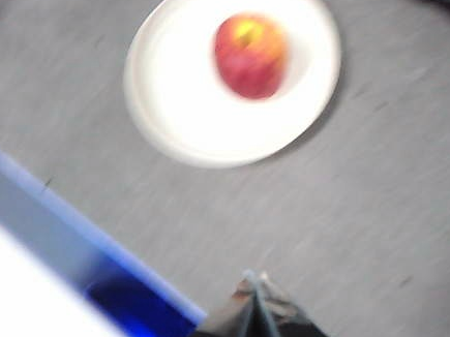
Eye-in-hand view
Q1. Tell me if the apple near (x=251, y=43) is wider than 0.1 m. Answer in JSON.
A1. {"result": false}

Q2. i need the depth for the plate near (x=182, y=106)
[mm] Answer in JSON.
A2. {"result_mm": 465}

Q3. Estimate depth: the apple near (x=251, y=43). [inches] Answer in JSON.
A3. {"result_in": 15.9}

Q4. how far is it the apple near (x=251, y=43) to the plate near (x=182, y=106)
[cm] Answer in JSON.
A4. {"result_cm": 10.3}

